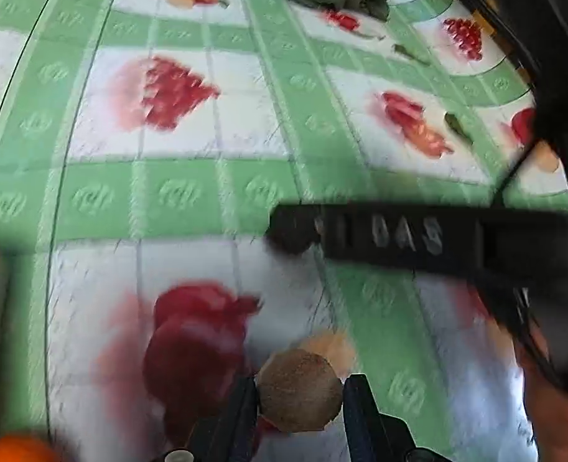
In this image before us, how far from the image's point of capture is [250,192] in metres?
0.223

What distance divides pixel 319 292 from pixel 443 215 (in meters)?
0.126

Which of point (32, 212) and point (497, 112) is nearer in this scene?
point (32, 212)

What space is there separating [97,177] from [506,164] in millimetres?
383

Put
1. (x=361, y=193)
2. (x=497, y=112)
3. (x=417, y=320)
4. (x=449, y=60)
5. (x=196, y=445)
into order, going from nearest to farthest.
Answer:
(x=196, y=445), (x=417, y=320), (x=361, y=193), (x=497, y=112), (x=449, y=60)

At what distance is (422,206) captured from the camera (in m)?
0.085

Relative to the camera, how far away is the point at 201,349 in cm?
16.4

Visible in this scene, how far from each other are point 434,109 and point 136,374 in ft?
1.197

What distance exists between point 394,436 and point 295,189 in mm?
173

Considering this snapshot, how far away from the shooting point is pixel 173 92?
0.257m

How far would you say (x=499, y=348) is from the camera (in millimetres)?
219

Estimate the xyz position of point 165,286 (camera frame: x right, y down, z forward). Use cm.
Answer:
(-5.7, 2.5, 17.6)

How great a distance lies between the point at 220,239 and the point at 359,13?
1.451ft

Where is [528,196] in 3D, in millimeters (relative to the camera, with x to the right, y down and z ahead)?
(254, -45, 344)

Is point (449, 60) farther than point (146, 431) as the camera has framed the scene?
Yes

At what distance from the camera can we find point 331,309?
197mm

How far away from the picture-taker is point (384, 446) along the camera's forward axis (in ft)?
0.253

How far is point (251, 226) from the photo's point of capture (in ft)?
0.689

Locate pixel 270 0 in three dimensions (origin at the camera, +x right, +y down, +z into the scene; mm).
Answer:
(-18, -287, 413)

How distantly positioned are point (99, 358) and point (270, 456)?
0.284 ft

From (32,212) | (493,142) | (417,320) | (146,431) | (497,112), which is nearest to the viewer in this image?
(146,431)

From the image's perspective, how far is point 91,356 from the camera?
146 mm

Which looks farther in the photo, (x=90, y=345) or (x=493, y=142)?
(x=493, y=142)
